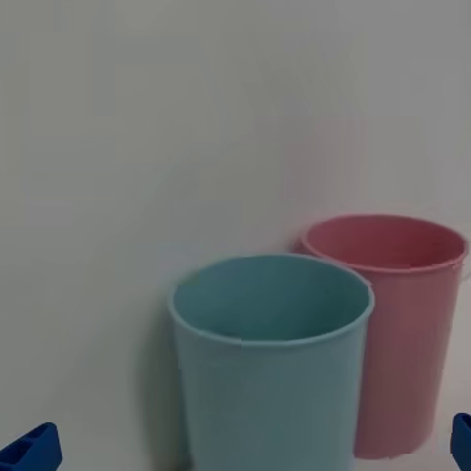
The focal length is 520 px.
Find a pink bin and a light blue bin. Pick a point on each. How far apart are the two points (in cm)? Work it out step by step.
Pink bin: pixel (400, 325), depth ≈ 48.0 cm
Light blue bin: pixel (275, 416), depth ≈ 38.2 cm
Offset across the image ≈ 13.3 cm
Depth offset = 48.0 - 38.2 = 9.8 cm
Total distance = √(offset across the image² + depth offset²) = √(13.3² + 9.8²) = 16.5 cm
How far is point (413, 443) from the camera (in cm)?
55.4
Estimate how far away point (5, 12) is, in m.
0.32
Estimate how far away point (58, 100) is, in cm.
35.3
